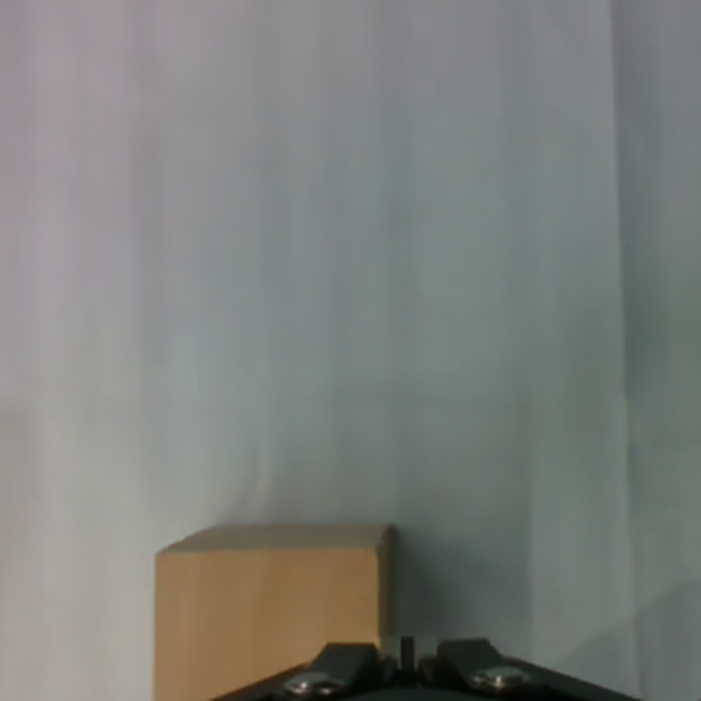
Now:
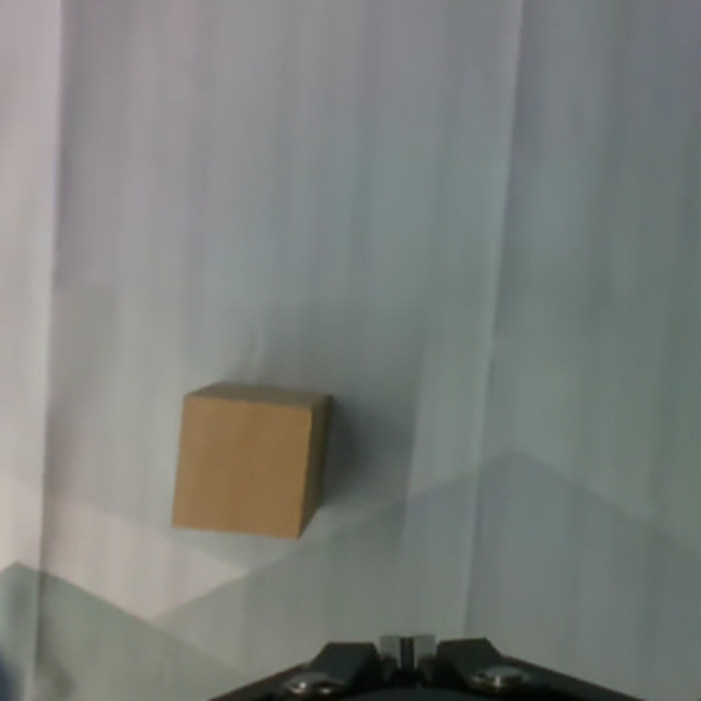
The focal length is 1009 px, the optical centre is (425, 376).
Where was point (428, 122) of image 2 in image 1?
[490, 92]
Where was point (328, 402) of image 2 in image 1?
[390, 538]
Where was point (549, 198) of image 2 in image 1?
[687, 184]
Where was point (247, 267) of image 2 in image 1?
[236, 341]
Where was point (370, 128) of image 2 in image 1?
[403, 111]
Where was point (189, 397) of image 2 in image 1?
[165, 554]
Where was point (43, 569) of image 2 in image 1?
out of view
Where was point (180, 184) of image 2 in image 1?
[120, 226]
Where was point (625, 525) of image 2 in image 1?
out of view
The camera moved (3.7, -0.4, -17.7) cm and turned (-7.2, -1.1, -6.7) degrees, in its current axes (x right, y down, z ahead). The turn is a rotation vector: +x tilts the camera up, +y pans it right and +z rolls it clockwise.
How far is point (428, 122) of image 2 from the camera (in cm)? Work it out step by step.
In image 1: (490, 92)
Lens distortion: small
Corrected for the turn = (490, 92) rotated by (7.2, 1.1, 6.7) degrees = (555, -40)
Disparity in y = -40 - 122 = -162 px
Pixels from centre = -40 - 376 = -416 px
Depth = (focal length × move down - pixels from centre × move ahead) / disparity = (1009 × (-0.4) - (-416) × (-17.7)) / (-162) = (-403.6 - 7363.2) / (-162) = -7766.8 / (-162) = 47.9 cm
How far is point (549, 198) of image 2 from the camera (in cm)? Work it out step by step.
In image 1: (687, 184)
Lens distortion: small
Corrected for the turn = (687, 184) rotated by (7.2, 1.1, 6.7) degrees = (745, 82)
Disparity in x = 745 - 549 = 196 px
Pixels from centre = 745 - 425 = 320 px
Depth = (focal length × move right - pixels from centre × move ahead) / disparity = (1009 × 3.7 - 320 × (-17.7)) / 196 = (3733.3 - (-5664)) / 196 = 9397.3 / 196 = 47.9 cm
